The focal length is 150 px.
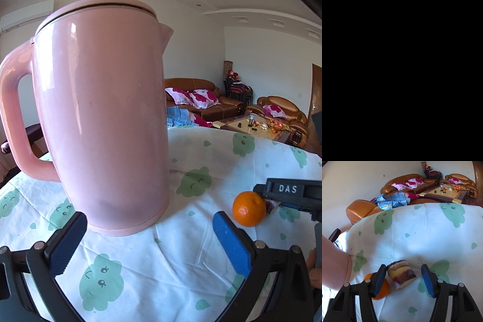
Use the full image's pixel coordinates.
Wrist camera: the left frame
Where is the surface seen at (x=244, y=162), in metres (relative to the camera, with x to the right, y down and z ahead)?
(0.139, 0.001, 0.224)

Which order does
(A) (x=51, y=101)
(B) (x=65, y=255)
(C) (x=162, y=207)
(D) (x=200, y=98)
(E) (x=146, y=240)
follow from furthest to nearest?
(D) (x=200, y=98) > (C) (x=162, y=207) > (E) (x=146, y=240) > (A) (x=51, y=101) > (B) (x=65, y=255)

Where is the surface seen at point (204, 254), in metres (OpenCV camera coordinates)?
(0.048, 0.096, 0.133)

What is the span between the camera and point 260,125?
1.530m

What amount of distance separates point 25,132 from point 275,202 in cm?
32.9

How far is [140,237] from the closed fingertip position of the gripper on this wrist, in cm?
5.2

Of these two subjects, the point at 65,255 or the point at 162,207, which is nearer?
the point at 65,255

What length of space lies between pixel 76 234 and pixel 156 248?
9.1 cm

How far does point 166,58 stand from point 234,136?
2.849 metres

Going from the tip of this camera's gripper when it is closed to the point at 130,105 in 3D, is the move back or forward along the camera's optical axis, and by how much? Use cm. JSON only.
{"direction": "back", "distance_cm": 2.3}

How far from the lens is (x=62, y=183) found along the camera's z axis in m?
0.142

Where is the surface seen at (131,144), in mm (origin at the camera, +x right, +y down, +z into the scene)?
(-23, -13, 120)

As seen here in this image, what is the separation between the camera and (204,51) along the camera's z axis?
285.2cm

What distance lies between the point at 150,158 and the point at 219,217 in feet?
0.256

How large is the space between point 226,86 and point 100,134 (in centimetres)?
424.7

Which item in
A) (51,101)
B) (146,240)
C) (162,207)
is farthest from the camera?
(162,207)

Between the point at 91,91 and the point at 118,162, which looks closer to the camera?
the point at 91,91

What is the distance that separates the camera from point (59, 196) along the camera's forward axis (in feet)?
0.644

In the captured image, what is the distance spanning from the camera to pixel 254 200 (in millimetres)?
155

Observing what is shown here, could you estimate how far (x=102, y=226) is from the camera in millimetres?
148

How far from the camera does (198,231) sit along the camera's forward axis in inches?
6.20

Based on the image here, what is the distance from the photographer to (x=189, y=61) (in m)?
2.723

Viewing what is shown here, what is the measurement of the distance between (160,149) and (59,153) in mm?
95

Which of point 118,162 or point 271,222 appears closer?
point 118,162

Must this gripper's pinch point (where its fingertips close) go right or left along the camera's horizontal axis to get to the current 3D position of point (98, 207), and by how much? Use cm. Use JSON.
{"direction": "left", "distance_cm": 5.2}

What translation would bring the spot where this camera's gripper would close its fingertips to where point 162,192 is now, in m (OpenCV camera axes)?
(0.011, -0.007, 0.042)

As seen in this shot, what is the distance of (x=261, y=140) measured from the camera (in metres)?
0.235
